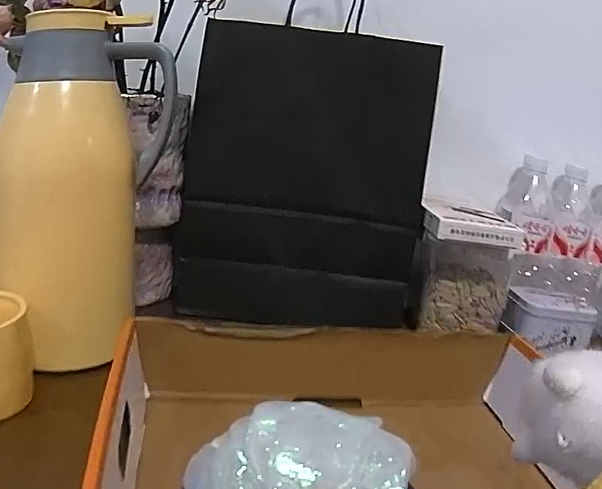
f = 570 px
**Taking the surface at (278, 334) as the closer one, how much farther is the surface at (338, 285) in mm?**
Approx. 183 millimeters.

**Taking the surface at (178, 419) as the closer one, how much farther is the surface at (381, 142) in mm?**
Approx. 179 millimeters.

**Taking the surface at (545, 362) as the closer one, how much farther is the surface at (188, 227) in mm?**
Approx. 418 millimeters.

